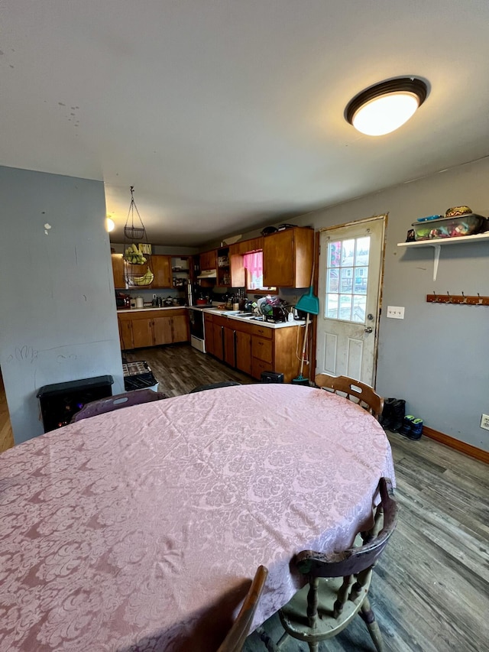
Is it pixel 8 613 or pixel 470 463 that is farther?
pixel 470 463

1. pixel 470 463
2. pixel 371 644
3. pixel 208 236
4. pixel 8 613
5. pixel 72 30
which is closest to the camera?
pixel 8 613

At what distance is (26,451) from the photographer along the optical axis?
1.09 metres

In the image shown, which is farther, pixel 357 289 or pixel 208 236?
pixel 208 236

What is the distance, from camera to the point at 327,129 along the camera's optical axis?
1.53 m

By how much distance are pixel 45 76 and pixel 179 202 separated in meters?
1.84

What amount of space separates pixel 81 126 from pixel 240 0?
3.55 feet

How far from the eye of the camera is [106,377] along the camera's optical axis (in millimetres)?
2248

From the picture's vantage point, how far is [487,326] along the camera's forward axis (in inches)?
79.3

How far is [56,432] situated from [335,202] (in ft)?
10.4

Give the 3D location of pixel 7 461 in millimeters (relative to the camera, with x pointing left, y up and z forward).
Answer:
(910, -519, 1023)

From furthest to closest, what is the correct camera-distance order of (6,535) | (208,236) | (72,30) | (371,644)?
(208,236)
(371,644)
(72,30)
(6,535)

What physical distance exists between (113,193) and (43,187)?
2.08ft

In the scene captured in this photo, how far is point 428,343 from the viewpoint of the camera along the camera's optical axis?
7.77ft

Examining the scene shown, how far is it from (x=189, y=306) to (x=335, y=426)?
4.88 m

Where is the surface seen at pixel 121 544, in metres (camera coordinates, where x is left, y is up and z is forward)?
(0.33, -0.58, 0.71)

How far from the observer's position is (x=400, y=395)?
261 centimetres

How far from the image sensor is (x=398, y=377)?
262 cm

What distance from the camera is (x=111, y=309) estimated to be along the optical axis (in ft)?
7.61

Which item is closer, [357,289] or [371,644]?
[371,644]

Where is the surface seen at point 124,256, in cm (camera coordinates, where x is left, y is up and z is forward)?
(112, 65, 249)

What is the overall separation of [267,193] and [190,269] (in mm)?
3972

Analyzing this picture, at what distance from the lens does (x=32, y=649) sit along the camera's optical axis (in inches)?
19.6
